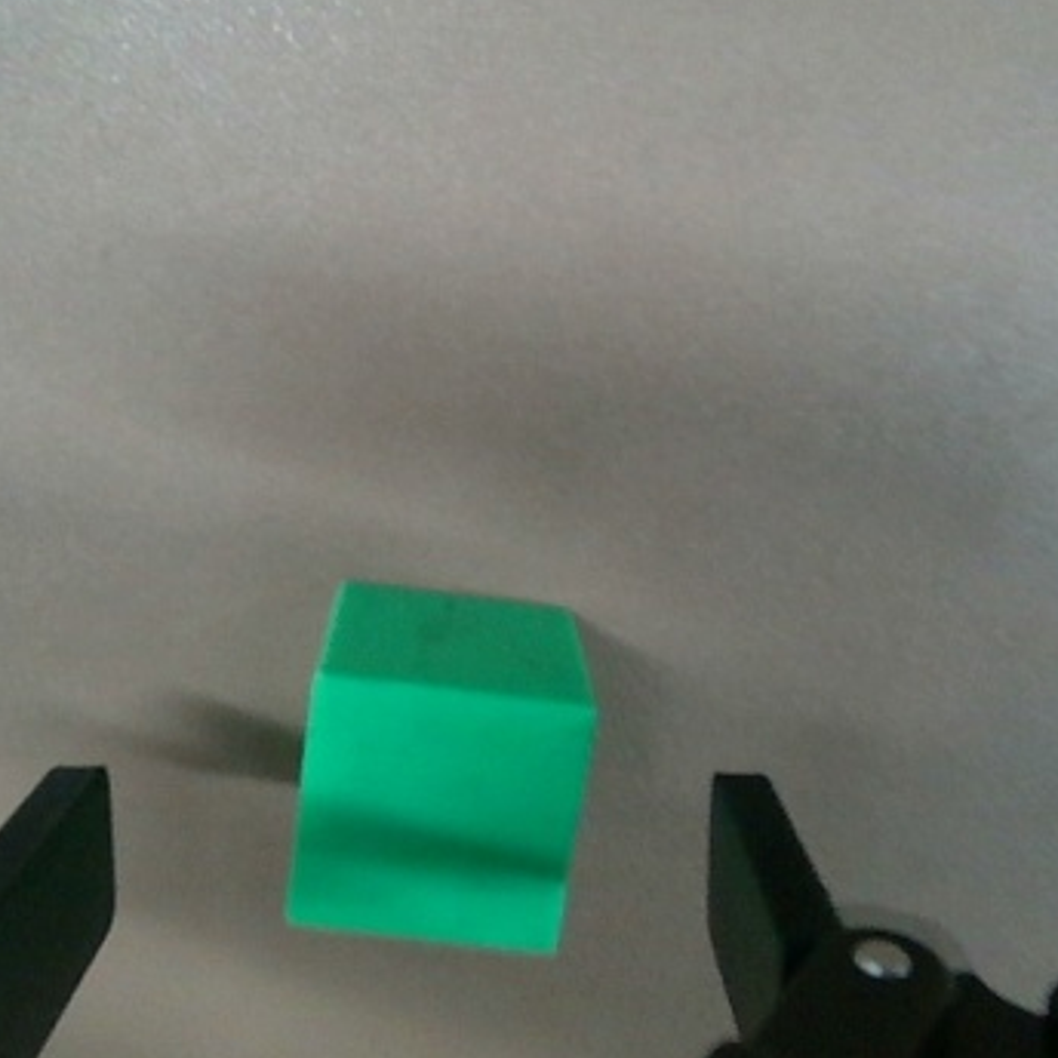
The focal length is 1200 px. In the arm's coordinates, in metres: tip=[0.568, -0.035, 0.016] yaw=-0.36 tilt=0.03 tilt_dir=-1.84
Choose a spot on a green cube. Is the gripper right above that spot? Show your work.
Green cube: pixel (441, 770)
Going straight down, the gripper lands at: (411, 863)
Gap right in the image ≈ 0.006 m
Gap up in the image ≈ 0.024 m
Image right, in the arm's axes = (cos(yaw), sin(yaw)) = (cos(-0.36), sin(-0.36)) = (0.936, -0.352)
Image up, in the arm's axes = (-sin(yaw), cos(yaw)) = (0.352, 0.936)
Move = gap right · image right + gap up · image up = 0.006 · (0.936, -0.352) + 0.024 · (0.352, 0.936) = (0.014, 0.020) m
Target = tip + move = (0.568, -0.035) + (0.014, 0.020) = (0.582, -0.015) m
Distance to move = √(0.014² + 0.020²) = 0.024 m
Lined up (within 0.02 m)? 0.024 ≥ 0.02, so no
